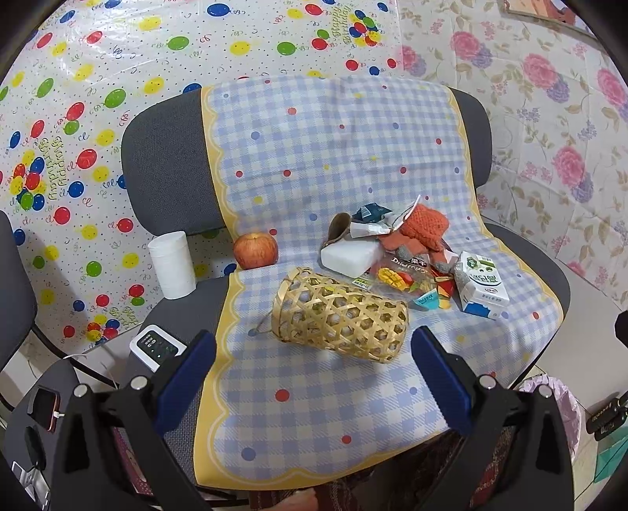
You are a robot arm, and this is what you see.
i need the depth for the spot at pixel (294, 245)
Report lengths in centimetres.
about 48.4 cm
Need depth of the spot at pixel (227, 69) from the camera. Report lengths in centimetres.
about 39.3 cm
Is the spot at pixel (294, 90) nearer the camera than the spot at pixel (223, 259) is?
yep
